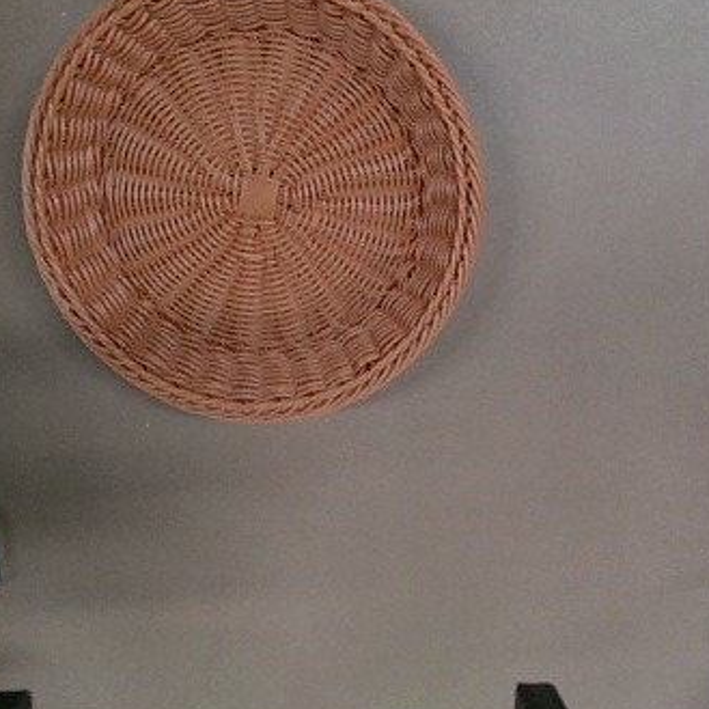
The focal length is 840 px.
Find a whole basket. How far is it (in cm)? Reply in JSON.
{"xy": [255, 141], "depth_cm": 56.2}
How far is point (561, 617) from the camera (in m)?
0.683
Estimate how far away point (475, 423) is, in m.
0.636
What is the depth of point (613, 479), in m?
0.654
